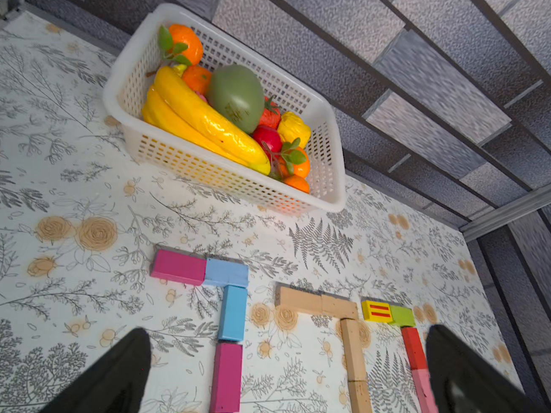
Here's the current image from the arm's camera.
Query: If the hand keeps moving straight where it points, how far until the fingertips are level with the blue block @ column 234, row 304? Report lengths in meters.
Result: 0.190 m
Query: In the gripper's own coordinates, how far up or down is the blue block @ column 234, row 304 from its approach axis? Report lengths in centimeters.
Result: 20.8 cm down
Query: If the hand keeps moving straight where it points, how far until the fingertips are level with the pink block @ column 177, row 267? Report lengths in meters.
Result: 0.196 m
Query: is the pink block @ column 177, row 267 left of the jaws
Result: yes
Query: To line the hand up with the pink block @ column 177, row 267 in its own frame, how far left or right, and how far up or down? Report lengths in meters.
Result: 0.128 m left, 0.157 m down
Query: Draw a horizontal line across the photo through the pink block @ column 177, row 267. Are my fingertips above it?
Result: no
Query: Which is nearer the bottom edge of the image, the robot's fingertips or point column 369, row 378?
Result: point column 369, row 378
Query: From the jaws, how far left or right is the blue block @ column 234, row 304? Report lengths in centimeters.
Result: 6.3 cm left
